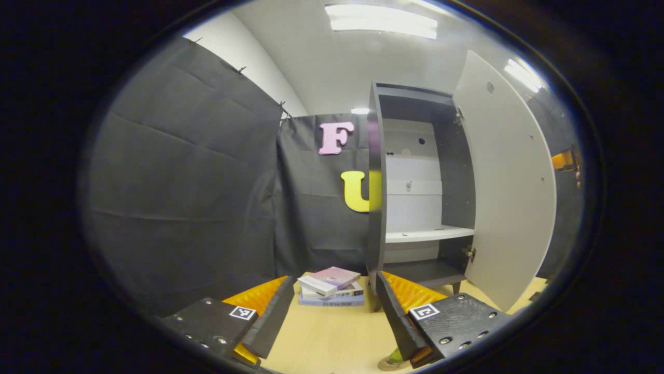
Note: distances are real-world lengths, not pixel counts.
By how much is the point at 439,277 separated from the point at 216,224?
0.96 metres

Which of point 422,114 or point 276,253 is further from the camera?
point 276,253

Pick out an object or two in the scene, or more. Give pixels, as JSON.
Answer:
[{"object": "coaster", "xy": [386, 364]}]

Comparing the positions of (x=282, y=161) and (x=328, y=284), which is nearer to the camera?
(x=328, y=284)

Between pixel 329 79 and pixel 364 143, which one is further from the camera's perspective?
pixel 329 79

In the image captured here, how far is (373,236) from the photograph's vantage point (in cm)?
54.4

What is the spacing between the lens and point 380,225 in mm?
441

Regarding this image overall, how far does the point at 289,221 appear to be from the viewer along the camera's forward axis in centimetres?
104.4

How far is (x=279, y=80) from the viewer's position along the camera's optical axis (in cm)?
167.2

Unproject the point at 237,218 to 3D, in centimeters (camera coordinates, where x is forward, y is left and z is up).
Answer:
(77.1, 49.1, -17.9)

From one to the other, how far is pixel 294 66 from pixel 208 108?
5.888 ft

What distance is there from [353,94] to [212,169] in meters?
2.46

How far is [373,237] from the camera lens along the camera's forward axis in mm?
557

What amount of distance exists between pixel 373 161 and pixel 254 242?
0.82 meters

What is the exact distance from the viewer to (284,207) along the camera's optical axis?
3.470 feet

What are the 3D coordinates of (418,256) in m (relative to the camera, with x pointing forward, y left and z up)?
(0.612, -0.395, -0.344)

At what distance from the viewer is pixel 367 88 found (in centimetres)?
206.5

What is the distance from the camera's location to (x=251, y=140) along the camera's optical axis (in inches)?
35.92
